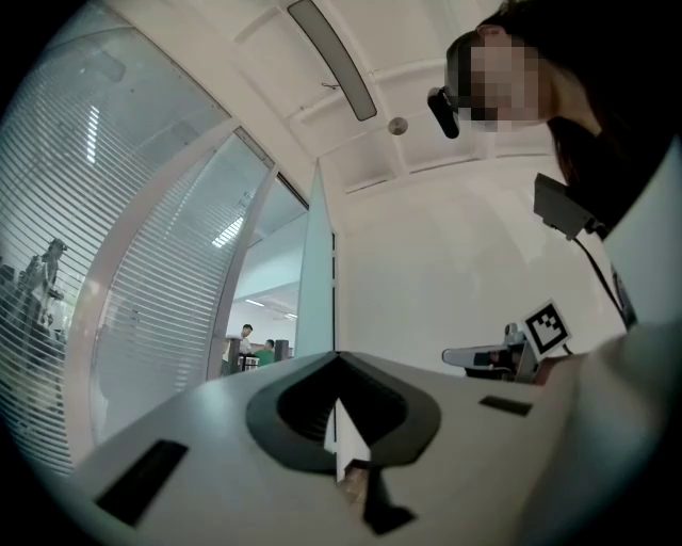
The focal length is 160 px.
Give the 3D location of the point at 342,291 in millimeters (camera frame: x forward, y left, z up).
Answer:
(1570, -14, -183)

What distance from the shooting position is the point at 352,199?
2.475 meters

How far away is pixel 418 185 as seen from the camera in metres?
1.996

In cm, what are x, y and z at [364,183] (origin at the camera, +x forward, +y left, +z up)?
(253.4, -40.8, 153.4)

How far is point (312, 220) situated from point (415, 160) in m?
2.456

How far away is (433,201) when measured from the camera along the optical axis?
175.1 centimetres

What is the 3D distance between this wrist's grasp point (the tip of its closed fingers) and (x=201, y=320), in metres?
0.637

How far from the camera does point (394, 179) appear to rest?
2.245 meters

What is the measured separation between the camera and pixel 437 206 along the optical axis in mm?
1687

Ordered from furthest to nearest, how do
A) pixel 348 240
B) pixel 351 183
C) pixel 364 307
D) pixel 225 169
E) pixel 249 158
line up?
1. pixel 351 183
2. pixel 348 240
3. pixel 364 307
4. pixel 249 158
5. pixel 225 169

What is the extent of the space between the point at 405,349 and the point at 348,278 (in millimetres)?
913

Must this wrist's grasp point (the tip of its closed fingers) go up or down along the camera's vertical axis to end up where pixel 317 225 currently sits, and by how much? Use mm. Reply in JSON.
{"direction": "up", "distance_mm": 310}

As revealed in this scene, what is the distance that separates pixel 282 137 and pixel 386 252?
5.123ft

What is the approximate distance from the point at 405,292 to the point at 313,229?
107.6 cm

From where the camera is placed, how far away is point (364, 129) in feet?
5.890

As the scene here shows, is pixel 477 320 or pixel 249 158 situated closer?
pixel 249 158

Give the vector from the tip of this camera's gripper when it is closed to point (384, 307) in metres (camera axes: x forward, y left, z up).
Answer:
(1.350, -0.395, -0.271)

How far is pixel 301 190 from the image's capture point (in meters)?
1.285

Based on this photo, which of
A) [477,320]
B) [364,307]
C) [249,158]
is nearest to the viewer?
[249,158]

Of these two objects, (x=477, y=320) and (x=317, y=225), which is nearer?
(x=317, y=225)

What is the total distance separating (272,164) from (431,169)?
229.6 centimetres

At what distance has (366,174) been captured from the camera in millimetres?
2470

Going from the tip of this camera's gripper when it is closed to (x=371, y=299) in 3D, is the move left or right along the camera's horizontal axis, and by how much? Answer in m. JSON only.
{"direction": "right", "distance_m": 0.290}

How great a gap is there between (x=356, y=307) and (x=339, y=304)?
0.228m

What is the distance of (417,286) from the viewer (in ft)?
4.610

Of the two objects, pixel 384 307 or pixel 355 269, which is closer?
pixel 384 307

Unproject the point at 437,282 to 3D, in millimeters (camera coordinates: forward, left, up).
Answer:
(1331, -874, -81)
